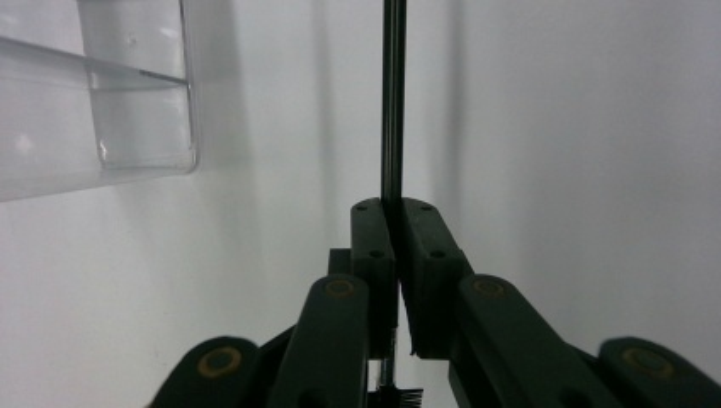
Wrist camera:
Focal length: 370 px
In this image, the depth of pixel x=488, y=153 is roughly 158 mm.
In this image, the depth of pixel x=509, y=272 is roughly 165 mm.
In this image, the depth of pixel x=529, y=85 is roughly 150 mm.
